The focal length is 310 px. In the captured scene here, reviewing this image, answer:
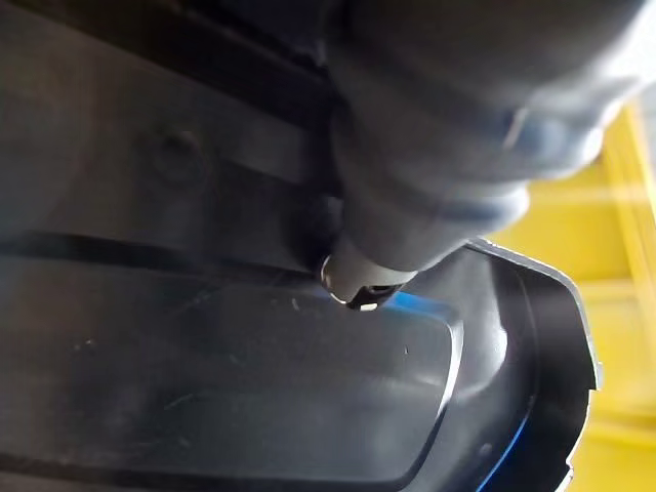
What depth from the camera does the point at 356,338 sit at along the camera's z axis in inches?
5.01

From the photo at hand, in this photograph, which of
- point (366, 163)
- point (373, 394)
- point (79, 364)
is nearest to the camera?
point (366, 163)

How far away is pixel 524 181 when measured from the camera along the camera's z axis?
63mm

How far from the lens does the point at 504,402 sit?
177mm

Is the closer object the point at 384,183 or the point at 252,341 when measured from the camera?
the point at 384,183

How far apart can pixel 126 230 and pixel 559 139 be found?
4.53 inches

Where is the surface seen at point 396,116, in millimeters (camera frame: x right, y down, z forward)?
(10, -23, 52)

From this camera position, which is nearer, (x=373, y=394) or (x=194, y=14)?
(x=194, y=14)

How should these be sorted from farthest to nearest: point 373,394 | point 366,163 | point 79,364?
1. point 373,394
2. point 79,364
3. point 366,163

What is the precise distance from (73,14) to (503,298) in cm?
19.2

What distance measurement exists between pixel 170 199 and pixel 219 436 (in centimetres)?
8.5

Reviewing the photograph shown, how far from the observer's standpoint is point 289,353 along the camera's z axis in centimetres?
11.8

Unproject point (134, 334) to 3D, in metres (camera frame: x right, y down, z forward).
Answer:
(-0.065, 0.026, 0.099)

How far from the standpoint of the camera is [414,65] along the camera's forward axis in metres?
0.040

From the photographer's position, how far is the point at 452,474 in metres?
0.171

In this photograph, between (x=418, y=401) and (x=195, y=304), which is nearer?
(x=195, y=304)

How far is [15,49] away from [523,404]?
0.856 ft

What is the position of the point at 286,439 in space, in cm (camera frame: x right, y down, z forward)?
(-2.0, 7.3, 12.3)

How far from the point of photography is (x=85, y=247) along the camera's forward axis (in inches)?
3.72

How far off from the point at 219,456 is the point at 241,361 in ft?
0.118

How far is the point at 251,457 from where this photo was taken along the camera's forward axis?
118 mm

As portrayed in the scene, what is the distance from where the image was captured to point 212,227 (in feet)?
0.349

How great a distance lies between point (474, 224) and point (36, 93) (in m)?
0.113
